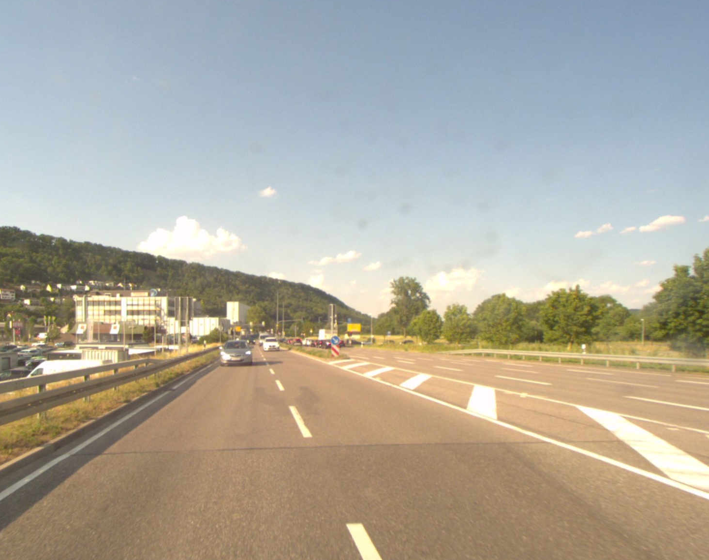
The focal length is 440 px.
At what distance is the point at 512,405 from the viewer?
9206mm

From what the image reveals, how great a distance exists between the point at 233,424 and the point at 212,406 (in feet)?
7.60

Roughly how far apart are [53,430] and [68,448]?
1019 mm

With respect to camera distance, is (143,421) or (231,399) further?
(231,399)

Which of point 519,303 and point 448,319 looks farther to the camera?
point 448,319

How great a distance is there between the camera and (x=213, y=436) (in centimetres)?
663

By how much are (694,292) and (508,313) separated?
2920cm

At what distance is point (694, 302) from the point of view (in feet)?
127

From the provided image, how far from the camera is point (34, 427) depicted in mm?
5953

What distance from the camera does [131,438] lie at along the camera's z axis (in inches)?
255

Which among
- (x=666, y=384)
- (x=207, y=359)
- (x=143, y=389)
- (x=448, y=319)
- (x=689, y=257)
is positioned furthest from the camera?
(x=448, y=319)

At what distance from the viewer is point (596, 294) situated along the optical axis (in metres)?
55.1

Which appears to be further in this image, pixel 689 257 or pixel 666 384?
pixel 689 257

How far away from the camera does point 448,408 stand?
8.93 m

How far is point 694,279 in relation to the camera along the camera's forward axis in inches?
1522

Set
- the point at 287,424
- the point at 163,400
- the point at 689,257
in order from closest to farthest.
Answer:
the point at 287,424 < the point at 163,400 < the point at 689,257

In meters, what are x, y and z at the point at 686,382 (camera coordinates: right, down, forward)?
(10.15, 3.39, 16.02)

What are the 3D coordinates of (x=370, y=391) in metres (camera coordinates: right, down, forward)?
(0.30, 2.77, 10.94)

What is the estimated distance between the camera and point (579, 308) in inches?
2130

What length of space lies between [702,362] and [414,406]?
2232 cm

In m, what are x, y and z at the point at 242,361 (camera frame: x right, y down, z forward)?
(-6.17, 4.36, 22.80)

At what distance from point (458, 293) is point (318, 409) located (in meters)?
79.5

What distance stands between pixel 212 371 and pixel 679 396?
16933 millimetres
